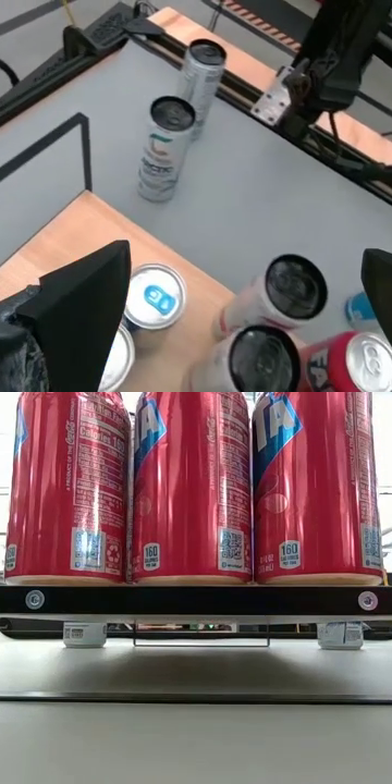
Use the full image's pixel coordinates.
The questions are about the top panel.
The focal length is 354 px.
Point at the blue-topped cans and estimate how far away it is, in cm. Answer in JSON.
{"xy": [156, 299], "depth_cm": 26.6}
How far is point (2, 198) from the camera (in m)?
0.31
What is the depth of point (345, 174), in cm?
64.0
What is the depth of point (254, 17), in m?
2.45
